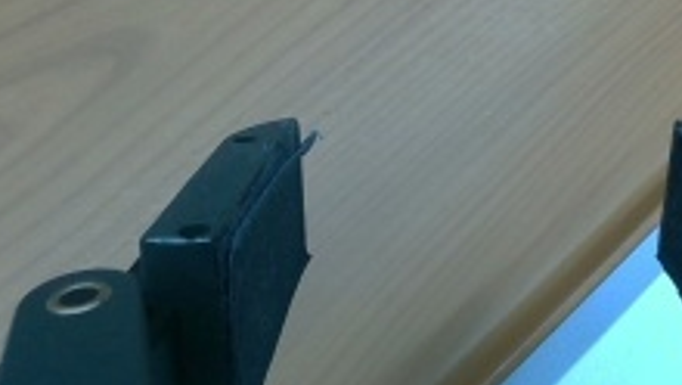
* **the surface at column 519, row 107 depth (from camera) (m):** 0.164
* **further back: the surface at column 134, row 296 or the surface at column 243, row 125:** surface at column 243, row 125
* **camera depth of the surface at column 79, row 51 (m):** 0.182
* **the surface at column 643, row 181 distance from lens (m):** 0.154
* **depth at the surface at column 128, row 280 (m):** 0.074
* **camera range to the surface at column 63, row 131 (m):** 0.173
